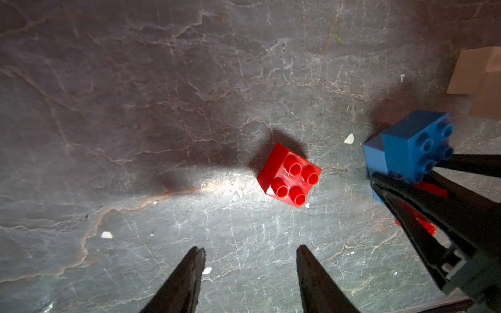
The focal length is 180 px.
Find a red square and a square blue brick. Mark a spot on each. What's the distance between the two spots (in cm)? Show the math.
Red square: at (287, 177), depth ≈ 11.8 cm
Square blue brick: at (416, 146), depth ≈ 11.6 cm
Gap in the image plane ≈ 8.7 cm
Depth gap = 11.8 − 11.6 = 0.2 cm
Straight-line distance = √(gap in the image plane² + depth gap²) = √(8.7² + 0.2²) = 8.7 cm
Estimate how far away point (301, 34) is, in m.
0.109
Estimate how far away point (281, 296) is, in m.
0.187
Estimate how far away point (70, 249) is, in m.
0.115
